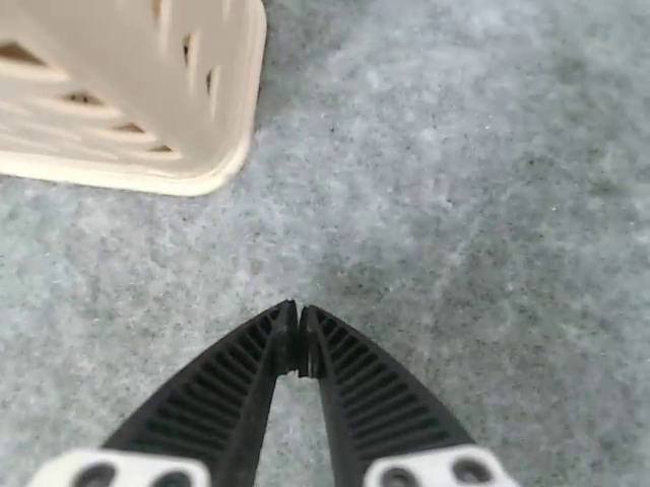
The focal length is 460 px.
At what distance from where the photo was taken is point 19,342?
0.460 ft

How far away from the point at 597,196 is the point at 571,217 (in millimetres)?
10

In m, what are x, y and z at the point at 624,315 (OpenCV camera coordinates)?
(0.084, 0.021, 0.133)

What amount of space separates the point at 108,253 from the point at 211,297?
1.39 inches

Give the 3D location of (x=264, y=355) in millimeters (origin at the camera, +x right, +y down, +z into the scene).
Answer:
(-16, 26, 105)

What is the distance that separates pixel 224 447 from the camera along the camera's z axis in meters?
0.08

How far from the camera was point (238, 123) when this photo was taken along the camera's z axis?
13.9cm

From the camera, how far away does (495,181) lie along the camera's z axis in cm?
13.8

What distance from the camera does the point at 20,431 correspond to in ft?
0.45

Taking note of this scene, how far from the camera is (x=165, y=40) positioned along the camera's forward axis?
0.08m

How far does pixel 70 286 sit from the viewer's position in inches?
5.55

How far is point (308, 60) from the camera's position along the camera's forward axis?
0.14 m

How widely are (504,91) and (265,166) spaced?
77 millimetres

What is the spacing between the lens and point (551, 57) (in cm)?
14.0

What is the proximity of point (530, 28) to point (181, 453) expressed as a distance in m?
0.15

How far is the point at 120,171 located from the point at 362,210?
0.244 ft

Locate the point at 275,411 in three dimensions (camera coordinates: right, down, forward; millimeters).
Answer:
(-17, 49, 135)

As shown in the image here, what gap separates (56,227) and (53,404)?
54 mm
